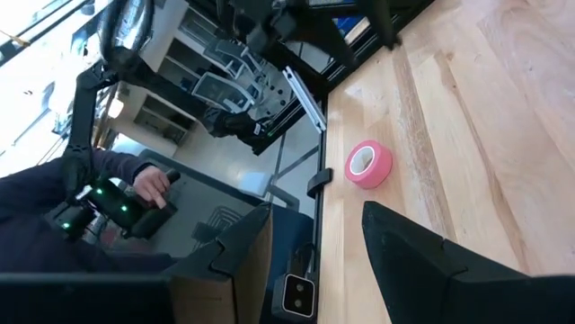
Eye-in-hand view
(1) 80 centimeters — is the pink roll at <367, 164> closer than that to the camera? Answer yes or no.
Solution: Yes
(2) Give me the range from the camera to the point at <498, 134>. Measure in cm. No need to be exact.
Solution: Around 27 centimeters
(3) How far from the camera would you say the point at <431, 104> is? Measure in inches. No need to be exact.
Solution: Around 14 inches
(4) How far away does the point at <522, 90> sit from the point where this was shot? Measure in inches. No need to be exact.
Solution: Around 11 inches
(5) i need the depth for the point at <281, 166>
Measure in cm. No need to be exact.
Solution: Around 283 centimeters
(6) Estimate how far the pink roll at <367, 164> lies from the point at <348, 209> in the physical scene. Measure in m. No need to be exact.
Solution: Around 0.07 meters
